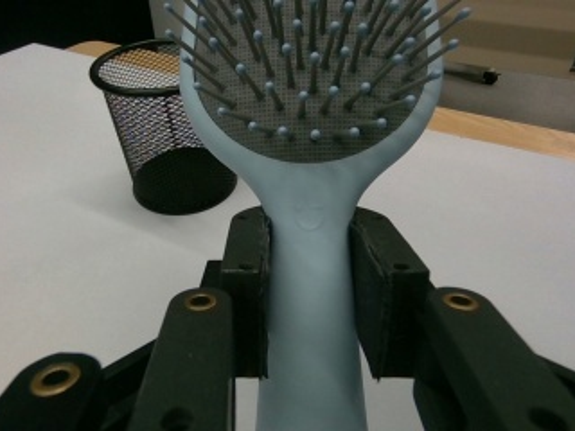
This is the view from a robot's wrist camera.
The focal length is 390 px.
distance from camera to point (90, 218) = 28.1 cm
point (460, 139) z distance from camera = 36.6 cm
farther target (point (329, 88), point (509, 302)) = point (509, 302)
